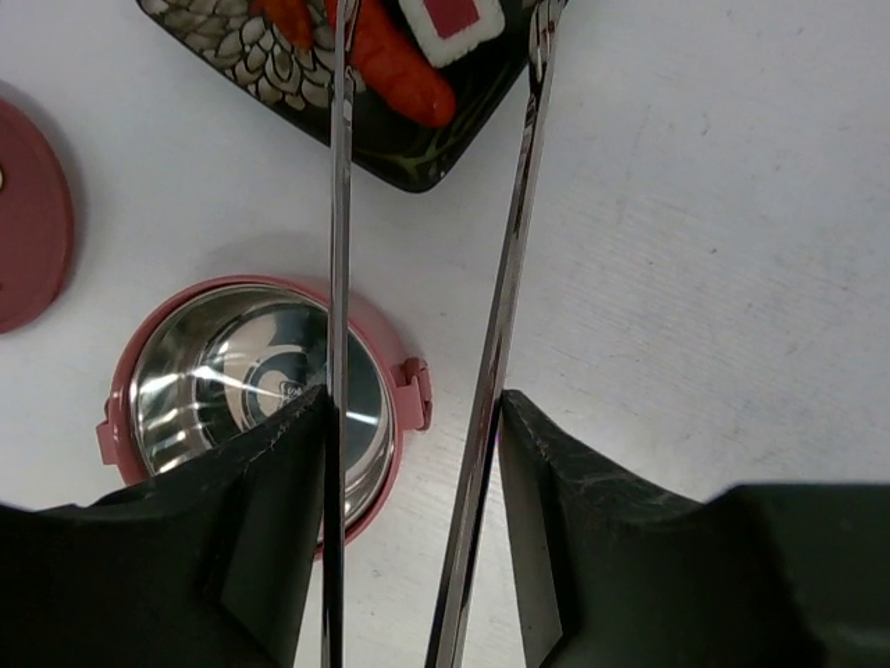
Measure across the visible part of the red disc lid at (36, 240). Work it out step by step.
Actual size ~ 10.5 cm
Edges: (36, 128), (36, 316)
Size in pixels = 316 - 128 = 188 px
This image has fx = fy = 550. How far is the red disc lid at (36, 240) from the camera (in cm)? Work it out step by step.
Depth = focal length * actual size / size in pixels = 550 * 10.5 / 188 = 30.7 cm
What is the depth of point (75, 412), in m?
0.336
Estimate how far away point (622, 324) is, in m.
0.303
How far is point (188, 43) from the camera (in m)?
0.279
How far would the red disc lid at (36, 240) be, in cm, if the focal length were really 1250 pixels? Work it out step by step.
Depth = focal length * actual size / size in pixels = 1250 * 10.5 / 188 = 69.8 cm
